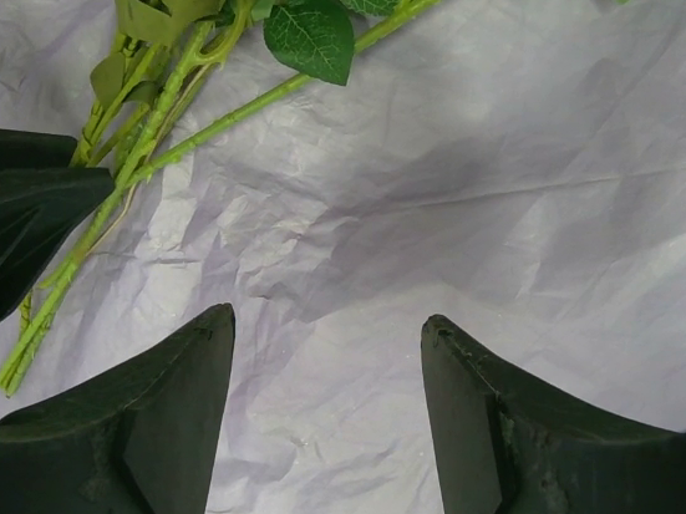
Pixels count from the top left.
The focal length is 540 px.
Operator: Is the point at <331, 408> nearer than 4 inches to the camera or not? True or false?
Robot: False.
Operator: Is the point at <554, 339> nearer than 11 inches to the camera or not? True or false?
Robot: True.
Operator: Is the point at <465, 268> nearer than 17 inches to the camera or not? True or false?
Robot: True.
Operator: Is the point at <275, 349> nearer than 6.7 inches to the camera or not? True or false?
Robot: False.
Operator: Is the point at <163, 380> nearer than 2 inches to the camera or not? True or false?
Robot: False.
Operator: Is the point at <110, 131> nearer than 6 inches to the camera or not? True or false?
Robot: False.
